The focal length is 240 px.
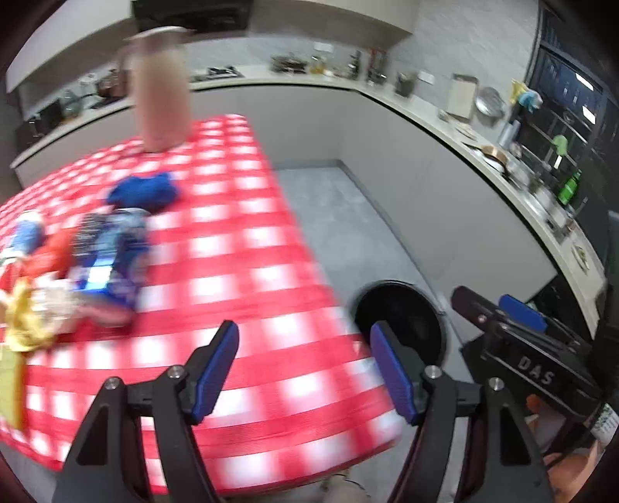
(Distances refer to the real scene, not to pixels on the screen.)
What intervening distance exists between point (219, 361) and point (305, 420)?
0.118 metres

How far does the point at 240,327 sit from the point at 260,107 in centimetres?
168.7

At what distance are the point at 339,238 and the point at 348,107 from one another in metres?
1.103

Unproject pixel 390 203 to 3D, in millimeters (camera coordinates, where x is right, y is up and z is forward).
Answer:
(620, 423, 1526)

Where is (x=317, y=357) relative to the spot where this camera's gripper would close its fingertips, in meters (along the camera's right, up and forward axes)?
(0.015, -0.046, 0.061)

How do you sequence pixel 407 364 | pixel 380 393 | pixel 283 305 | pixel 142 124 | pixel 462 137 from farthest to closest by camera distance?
pixel 462 137, pixel 142 124, pixel 283 305, pixel 380 393, pixel 407 364

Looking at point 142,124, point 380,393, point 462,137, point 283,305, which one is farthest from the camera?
point 462,137

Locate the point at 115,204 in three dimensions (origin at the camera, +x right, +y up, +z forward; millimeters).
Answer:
(-268, 86, 255)

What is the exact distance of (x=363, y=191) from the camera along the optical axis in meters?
1.786

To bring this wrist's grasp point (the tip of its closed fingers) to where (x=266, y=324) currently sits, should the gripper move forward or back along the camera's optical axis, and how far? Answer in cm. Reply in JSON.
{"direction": "forward", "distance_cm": 7.5}

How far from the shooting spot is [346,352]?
0.653 feet

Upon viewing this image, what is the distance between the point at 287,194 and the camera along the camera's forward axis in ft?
5.664

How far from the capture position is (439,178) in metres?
1.053

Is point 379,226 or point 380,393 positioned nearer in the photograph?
point 380,393

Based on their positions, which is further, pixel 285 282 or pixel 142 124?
pixel 142 124

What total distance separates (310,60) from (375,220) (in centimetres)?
152.7

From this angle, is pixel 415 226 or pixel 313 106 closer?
pixel 415 226

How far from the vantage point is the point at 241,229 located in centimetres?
27.1

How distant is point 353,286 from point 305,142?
123.7 cm

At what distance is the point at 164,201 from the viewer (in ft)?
0.895

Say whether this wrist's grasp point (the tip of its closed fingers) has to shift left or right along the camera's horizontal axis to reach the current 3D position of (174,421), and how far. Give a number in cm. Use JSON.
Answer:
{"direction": "left", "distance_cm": 3.5}

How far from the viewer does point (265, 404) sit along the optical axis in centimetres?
16.2

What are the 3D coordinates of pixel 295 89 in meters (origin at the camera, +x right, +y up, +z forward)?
(-0.038, 1.244, 1.350)

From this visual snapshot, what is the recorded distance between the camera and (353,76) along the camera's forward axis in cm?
160.1

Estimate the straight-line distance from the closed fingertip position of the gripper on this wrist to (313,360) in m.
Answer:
0.077

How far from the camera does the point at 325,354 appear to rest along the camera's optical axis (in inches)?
7.67

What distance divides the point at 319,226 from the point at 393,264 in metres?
0.549
